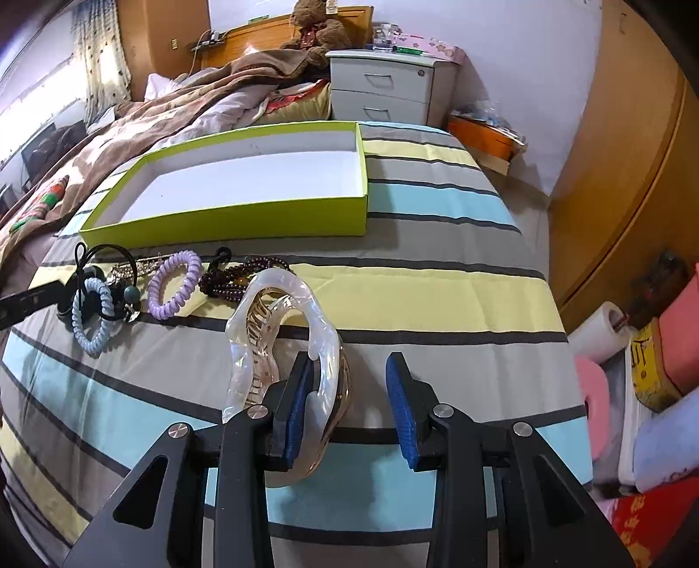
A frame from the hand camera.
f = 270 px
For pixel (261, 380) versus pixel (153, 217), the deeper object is pixel (153, 217).
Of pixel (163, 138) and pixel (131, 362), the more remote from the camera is pixel (163, 138).
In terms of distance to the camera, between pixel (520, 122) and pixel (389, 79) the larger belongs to pixel (520, 122).
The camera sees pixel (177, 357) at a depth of 13 centimetres.
